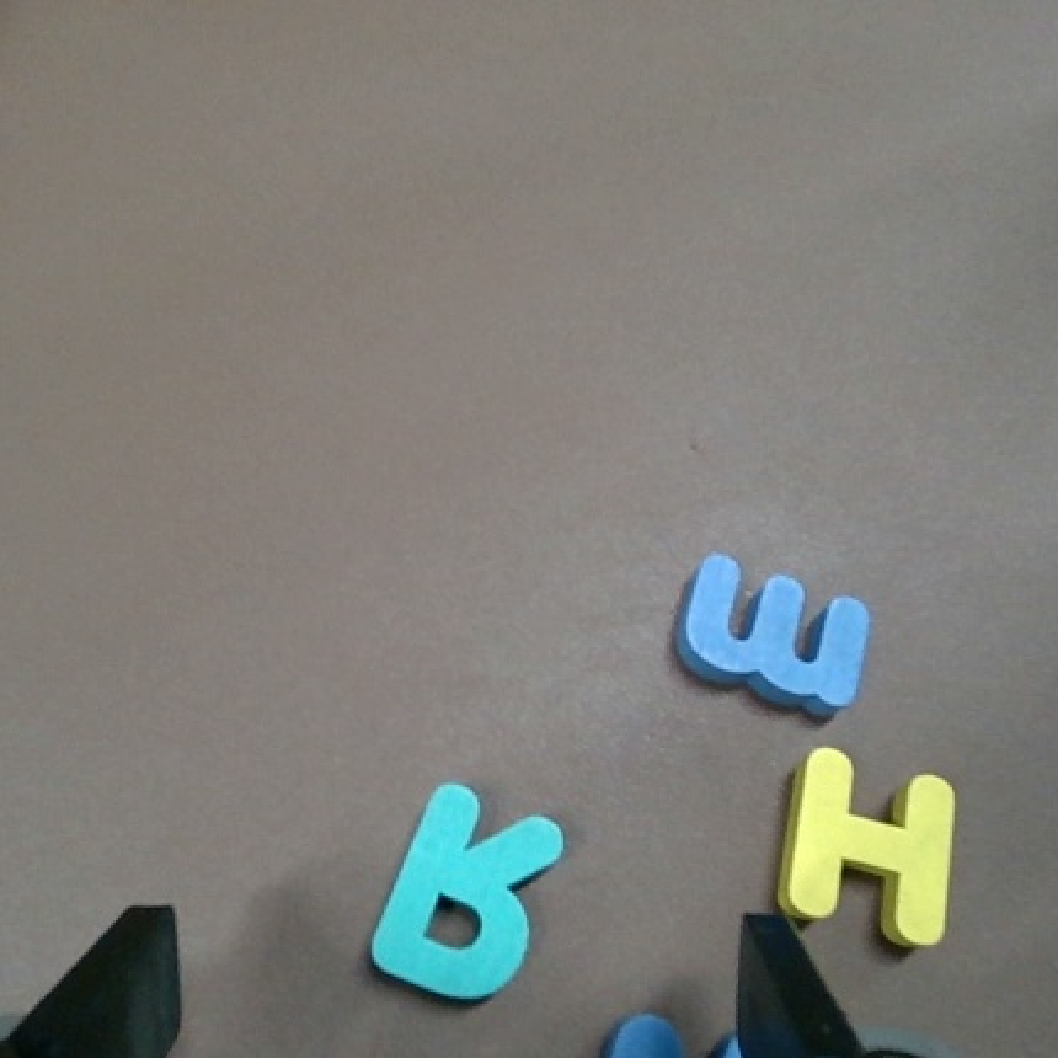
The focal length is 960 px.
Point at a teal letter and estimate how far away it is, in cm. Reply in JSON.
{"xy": [444, 867], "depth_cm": 16.8}
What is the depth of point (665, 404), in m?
0.215
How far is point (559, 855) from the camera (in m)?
0.178
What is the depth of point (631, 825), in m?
0.181
